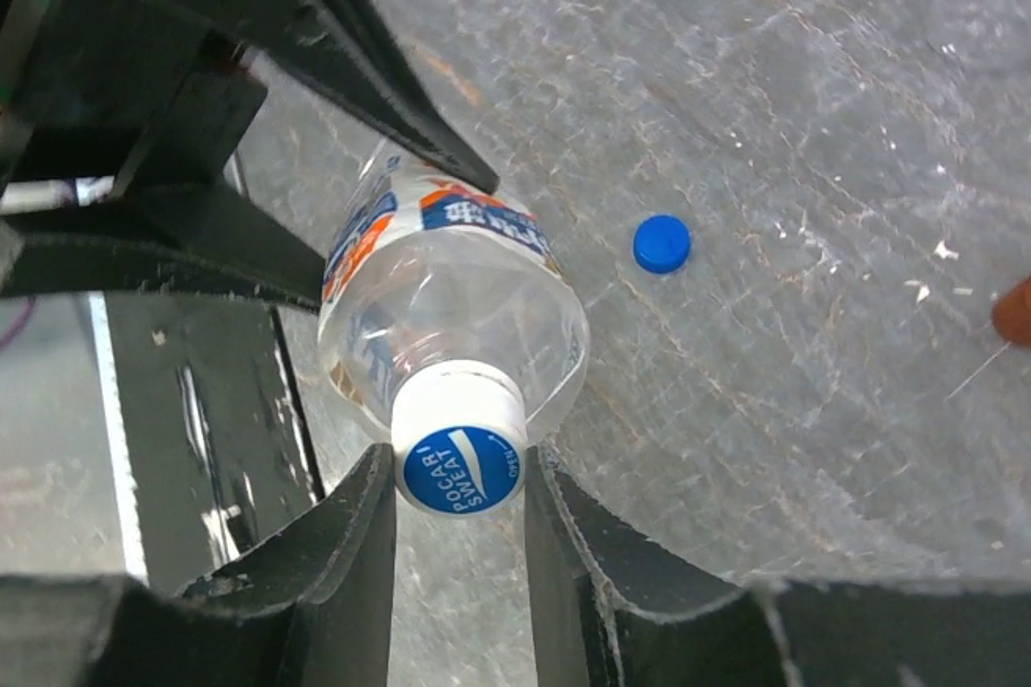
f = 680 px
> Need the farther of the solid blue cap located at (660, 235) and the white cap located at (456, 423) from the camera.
The solid blue cap
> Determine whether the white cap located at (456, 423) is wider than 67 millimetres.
No
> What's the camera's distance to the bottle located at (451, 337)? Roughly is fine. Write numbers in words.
One hundred sixty millimetres
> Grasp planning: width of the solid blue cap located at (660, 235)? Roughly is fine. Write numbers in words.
Twenty-nine millimetres
